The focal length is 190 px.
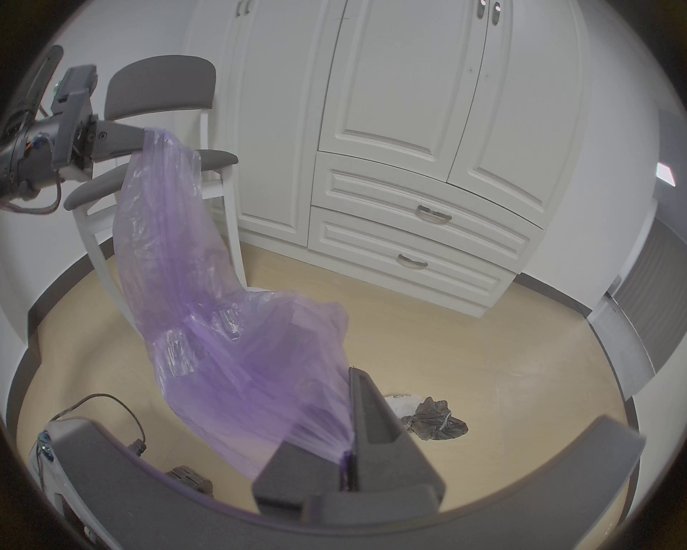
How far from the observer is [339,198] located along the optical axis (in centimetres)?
58.1

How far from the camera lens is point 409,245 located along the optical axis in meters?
0.606

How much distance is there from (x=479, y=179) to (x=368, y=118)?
0.361 meters

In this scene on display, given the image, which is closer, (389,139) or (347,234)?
(389,139)

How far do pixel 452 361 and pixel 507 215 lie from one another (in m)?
0.493

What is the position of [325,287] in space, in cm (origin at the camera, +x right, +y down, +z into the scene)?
(-6.6, 4.5, 69.9)

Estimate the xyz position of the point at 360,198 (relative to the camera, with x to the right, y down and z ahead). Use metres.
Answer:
(0.054, -0.245, 0.563)

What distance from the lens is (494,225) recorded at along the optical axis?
0.472m

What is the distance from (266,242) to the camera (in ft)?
2.598

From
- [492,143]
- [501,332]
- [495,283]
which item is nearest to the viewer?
[492,143]

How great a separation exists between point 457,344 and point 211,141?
1241 mm

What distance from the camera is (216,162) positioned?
0.294 m

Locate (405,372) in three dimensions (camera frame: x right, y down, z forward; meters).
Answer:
(0.175, 0.273, 0.474)

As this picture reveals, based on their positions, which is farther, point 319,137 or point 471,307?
point 471,307

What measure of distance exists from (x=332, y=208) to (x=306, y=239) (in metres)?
0.177

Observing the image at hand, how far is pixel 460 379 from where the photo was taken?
18.48 inches

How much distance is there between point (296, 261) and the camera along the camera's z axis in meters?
0.798

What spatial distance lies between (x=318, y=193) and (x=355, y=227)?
0.169 m

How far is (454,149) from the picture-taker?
405mm

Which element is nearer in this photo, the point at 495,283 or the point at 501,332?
the point at 495,283

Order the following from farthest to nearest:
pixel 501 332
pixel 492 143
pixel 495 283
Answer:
pixel 501 332 > pixel 495 283 > pixel 492 143

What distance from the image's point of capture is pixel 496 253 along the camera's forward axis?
20.23 inches

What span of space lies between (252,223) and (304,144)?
405 mm
